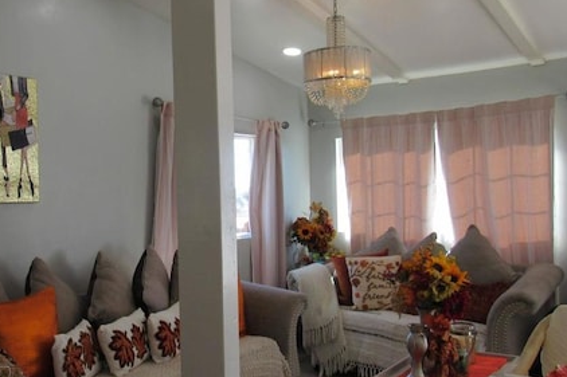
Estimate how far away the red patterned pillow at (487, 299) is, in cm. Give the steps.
Opposite edges: (460, 318), (512, 282)
True size ≈ 43.2 cm
Apparent size = √((512 - 460)² + (318 - 282)²) = 63 px
Focal length ≈ 580 px
Distance = focal length × true size / apparent size = 580 × 43.2 / 63 = 397.7 cm
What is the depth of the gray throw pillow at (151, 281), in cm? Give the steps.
Opposite edges: (150, 247), (151, 313)
True size ≈ 37.5 cm
Apparent size = √((151 - 150)² + (313 - 247)²) = 66 px
Distance = focal length × true size / apparent size = 580 × 37.5 / 66 = 329.5 cm
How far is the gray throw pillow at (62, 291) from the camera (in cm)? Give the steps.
Opposite edges: (29, 267), (77, 324)
True size ≈ 38.5 cm
Apparent size = √((77 - 29)² + (324 - 267)²) = 75 px
Distance = focal length × true size / apparent size = 580 × 38.5 / 75 = 297.7 cm
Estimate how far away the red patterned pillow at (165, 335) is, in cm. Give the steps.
Opposite edges: (178, 302), (156, 362)
True size ≈ 32.8 cm
Apparent size = √((178 - 156)² + (362 - 302)²) = 64 px
Distance = focal length × true size / apparent size = 580 × 32.8 / 64 = 297.2 cm
